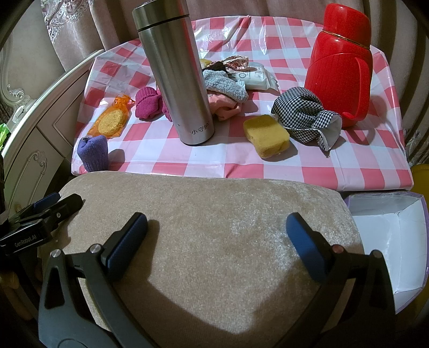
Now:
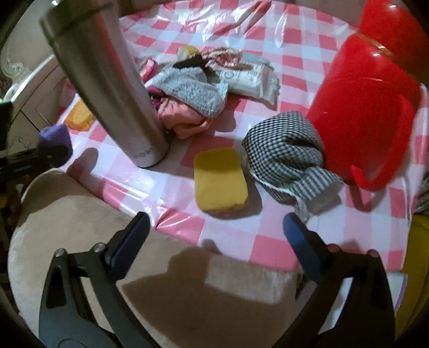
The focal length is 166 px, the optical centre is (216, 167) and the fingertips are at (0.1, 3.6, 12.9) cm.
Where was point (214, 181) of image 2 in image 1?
[264, 132]
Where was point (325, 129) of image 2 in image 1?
[320, 93]
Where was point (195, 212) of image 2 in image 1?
[253, 161]
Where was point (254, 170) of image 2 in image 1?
[285, 123]
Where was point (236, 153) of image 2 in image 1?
[270, 116]
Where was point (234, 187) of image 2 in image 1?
[279, 132]
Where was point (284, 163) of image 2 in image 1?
[303, 112]
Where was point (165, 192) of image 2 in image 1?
[224, 155]
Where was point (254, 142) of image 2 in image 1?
[281, 105]
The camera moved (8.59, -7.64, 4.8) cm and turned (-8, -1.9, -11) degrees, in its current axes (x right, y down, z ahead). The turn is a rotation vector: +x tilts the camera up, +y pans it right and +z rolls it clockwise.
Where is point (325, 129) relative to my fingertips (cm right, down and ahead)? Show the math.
In image 1: (320, 93)
Lens distortion: too large to triangulate
Depth ~ 15.4 cm
Right of the camera ~ 12.2 cm
Down from the camera ~ -4.2 cm
Offset = (right, down, depth) - fingertips = (12.2, -4.2, 15.4) - (0.1, 3.6, 12.9) = (12.1, -7.8, 2.5) cm
Between the fingers? no
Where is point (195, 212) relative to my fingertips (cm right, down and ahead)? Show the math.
In image 1: (253, 161)
Lens distortion: small
Corrected for the turn = (253, 161) rotated by (8, 1.9, 11) degrees = (262, 145)
Disparity in x = 262 - 195 = 67 px
Pixels from centre = 262 - 216 = 46 px
Depth = (focal length * move right - pixels from centre * move ahead) / disparity = (166 * 8.59 - 46 * 4.8) / 67 = (1425.94 - 220.8) / 67 = 1205.14 / 67 = 18.0 cm
Right of the camera ~ -2.4 cm
Down from the camera ~ 5.1 cm
Offset = (right, down, depth) - fingertips = (-2.4, 5.1, 18.0) - (0.1, 3.6, 12.9) = (-2.5, 1.5, 5.1) cm
Between the fingers? no
